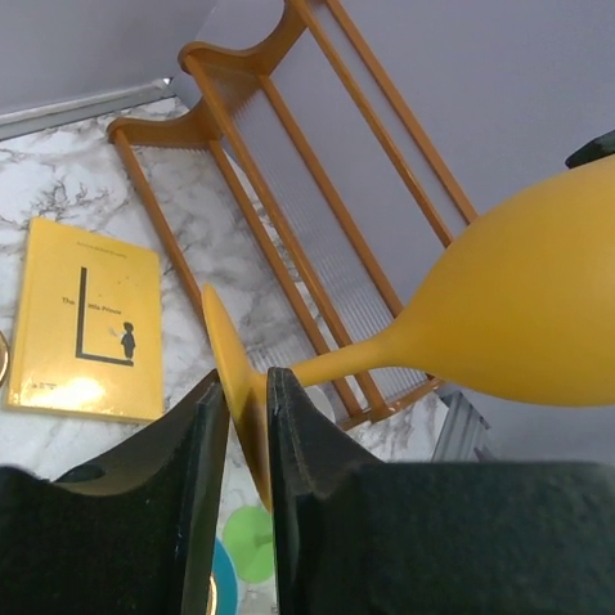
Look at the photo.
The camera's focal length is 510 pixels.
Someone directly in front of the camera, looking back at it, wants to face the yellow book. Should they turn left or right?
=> Right.
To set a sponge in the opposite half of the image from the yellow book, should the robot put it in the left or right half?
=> Right.
